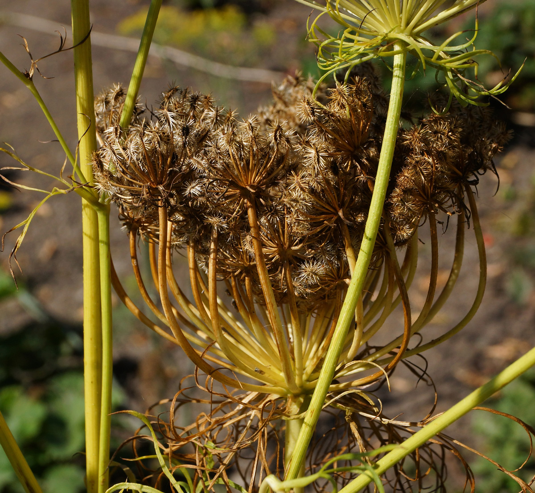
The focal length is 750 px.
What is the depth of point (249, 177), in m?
0.141
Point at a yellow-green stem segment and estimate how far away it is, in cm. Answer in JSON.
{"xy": [359, 266], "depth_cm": 13.1}
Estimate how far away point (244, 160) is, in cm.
14.0
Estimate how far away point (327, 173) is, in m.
0.141
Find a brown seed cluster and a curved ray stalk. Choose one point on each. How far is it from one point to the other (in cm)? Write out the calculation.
Brown seed cluster: at (286, 180), depth ≈ 14.5 cm
Curved ray stalk: at (175, 324), depth ≈ 14.3 cm
Difference in the image plane ≈ 3.5 cm
Depth difference = 14.5 − 14.3 = 0.2 cm
Distance = √(difference in the image plane² + depth difference²) = √(3.5² + 0.2²) = 3.5 cm
